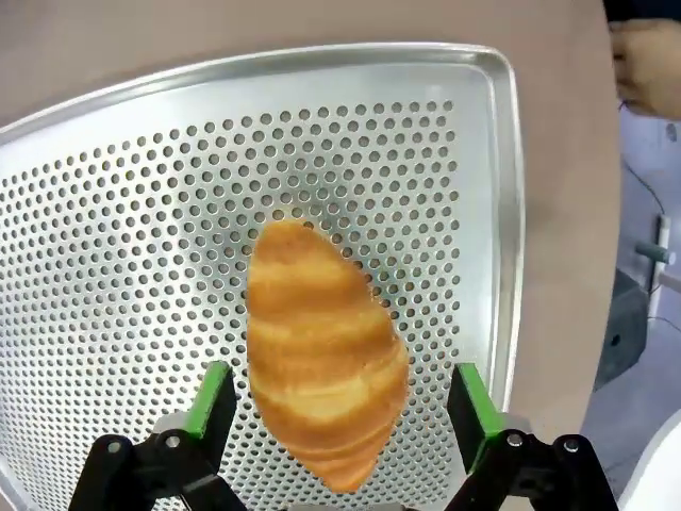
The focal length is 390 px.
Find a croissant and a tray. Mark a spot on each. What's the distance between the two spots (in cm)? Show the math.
Croissant: pixel (327, 356), depth: about 13.9 cm
Tray: pixel (143, 185), depth: about 15.7 cm
Offset in the image plane: about 10.9 cm
Depth offset = 15.7 - 13.9 = 1.8 cm
Straight-line distance = sqrt(offset in the image plane^2 + depth offset^2) = sqrt(10.9^2 + 1.8^2) = 11.0 cm
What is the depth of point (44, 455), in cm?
19.3
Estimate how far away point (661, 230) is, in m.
1.167
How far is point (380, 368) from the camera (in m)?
0.146
